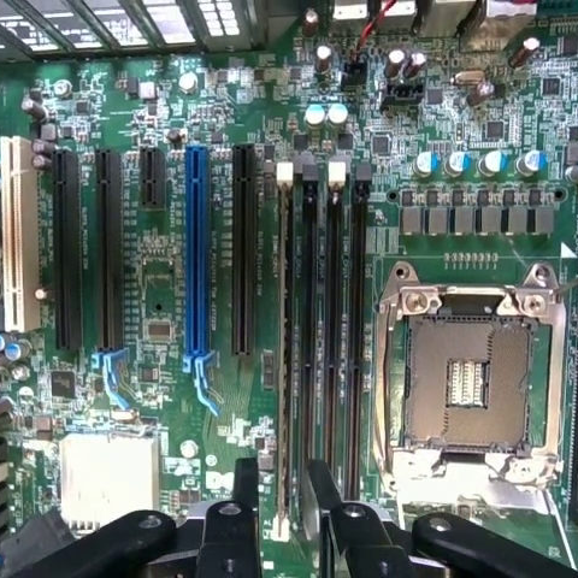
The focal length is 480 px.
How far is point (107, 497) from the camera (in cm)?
21.9
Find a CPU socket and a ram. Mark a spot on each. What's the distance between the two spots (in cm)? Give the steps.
CPU socket: at (467, 381), depth ≈ 20.3 cm
Ram: at (287, 360), depth ≈ 21.1 cm
Gap in the image plane ≈ 7.7 cm
Depth gap = 21.1 − 20.3 = 0.8 cm
Total distance = √(gap in the image plane² + depth gap²) = √(7.7² + 0.8²) = 7.7 cm
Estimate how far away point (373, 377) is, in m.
0.207
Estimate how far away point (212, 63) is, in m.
0.208
